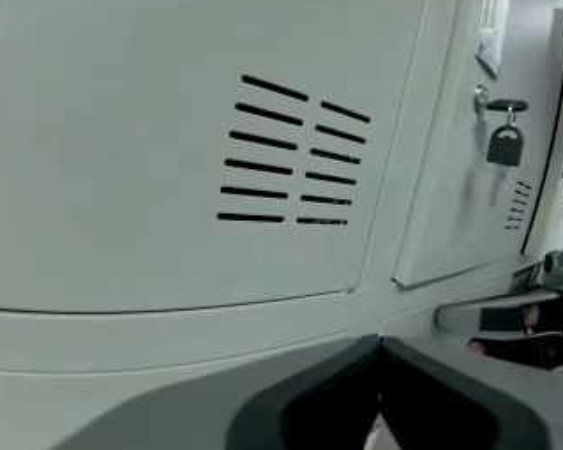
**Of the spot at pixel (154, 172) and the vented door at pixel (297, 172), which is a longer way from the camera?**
The vented door at pixel (297, 172)

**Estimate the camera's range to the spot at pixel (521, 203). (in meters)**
0.234 m

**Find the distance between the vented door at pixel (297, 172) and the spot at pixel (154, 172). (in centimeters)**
5.8 cm

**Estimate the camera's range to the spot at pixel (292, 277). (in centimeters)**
13.8 cm

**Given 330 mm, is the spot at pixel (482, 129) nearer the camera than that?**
Yes

